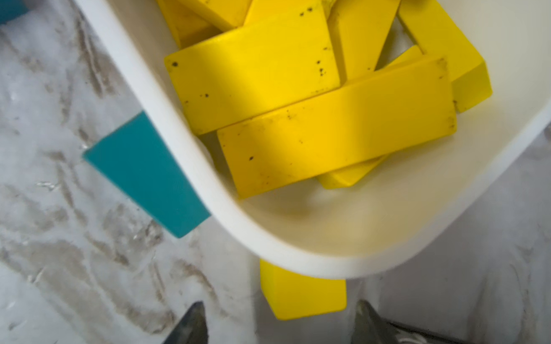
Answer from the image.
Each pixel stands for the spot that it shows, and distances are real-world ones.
dist point 189,55 to point 477,183: 0.104 m.
point 23,169-point 491,283 closer to camera: Point 23,169.
distance camera to point 506,8: 0.121 m.
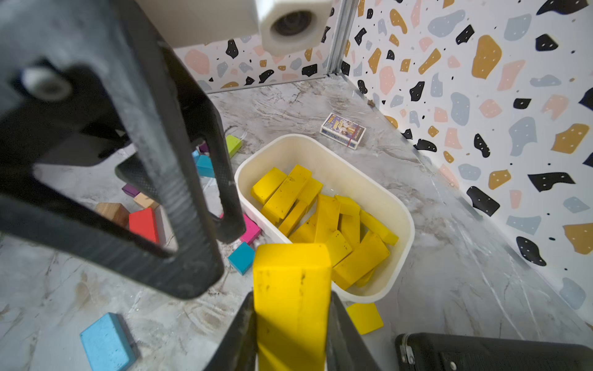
dist point 445,311 to point 258,109: 0.478 m.
point 111,333-point 445,311 closer to camera: Point 111,333.
distance camera to point 258,109: 0.485 m.
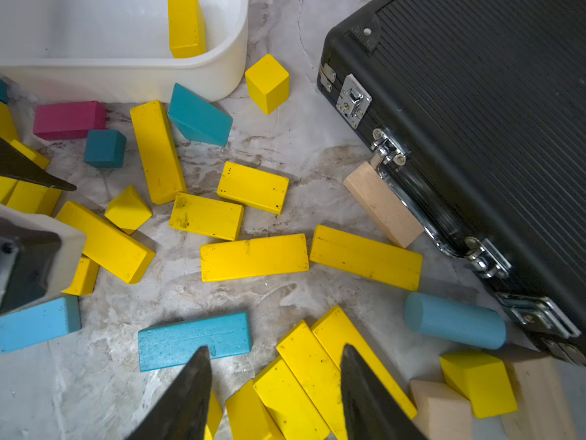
dist point 24,96 to point 446,260: 0.445 m.
point 561,326-point 24,96 closer to camera: Point 561,326.
distance camera to point 425,36: 0.195 m.
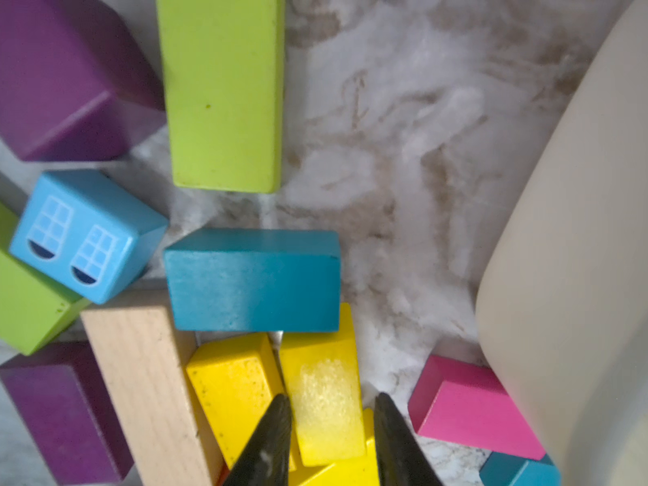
dist point 216,66 to point 495,454: 0.185 m.
distance camera to point 38,437: 0.108 m.
